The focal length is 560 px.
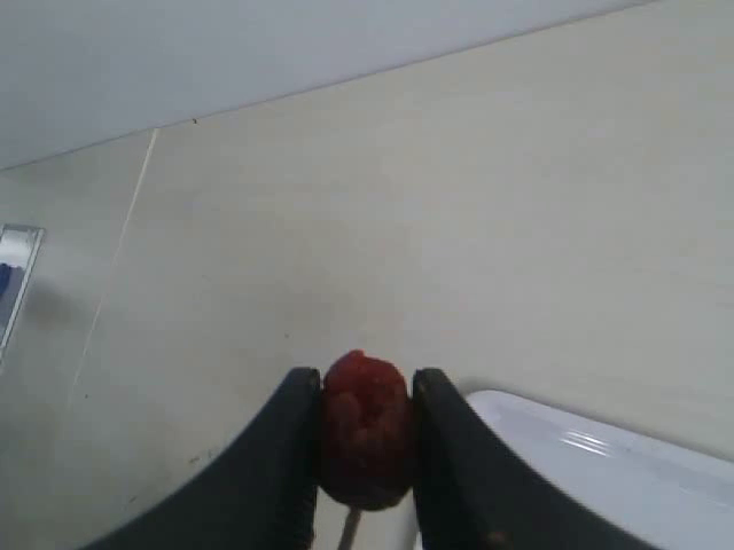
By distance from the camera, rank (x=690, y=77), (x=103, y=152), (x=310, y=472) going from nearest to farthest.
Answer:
1. (x=310, y=472)
2. (x=690, y=77)
3. (x=103, y=152)

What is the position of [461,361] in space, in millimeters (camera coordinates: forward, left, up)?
(327, -56, -63)

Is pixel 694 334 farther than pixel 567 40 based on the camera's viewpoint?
No

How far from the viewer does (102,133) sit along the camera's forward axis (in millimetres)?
914

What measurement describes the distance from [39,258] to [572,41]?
105.1cm

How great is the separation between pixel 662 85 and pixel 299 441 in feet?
0.93

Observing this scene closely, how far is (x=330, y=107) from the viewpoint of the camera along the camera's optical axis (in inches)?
19.88

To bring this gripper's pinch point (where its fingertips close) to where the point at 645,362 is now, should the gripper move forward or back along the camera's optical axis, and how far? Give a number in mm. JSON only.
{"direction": "forward", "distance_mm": 137}

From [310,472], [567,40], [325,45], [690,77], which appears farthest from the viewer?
[325,45]

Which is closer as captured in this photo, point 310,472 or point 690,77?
point 310,472

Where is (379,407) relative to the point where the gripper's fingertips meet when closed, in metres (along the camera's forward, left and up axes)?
(-0.017, -0.003, 0.004)

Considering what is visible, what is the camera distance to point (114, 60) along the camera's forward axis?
0.59 m

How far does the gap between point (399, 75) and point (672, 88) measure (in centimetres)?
21.3

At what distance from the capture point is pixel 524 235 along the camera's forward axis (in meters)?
0.32

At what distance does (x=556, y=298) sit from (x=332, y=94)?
30.0 centimetres

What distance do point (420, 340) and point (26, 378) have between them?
0.82m

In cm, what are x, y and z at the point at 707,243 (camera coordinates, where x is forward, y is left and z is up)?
(25.4, -15.2, 0.4)

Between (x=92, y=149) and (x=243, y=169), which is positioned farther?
(x=92, y=149)

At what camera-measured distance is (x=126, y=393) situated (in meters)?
0.63

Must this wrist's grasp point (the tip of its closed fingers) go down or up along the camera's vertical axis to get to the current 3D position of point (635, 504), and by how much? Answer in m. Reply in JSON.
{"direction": "down", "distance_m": 0.076}

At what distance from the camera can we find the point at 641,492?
0.24 metres

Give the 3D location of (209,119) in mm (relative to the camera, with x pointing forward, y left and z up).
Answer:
(691, 190, 161)

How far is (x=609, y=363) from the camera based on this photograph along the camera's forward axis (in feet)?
0.88

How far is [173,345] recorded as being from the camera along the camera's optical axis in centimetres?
58.7

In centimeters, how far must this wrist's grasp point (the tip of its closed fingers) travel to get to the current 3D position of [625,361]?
18.8

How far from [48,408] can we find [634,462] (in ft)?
2.61

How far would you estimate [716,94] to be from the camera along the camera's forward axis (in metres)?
0.27
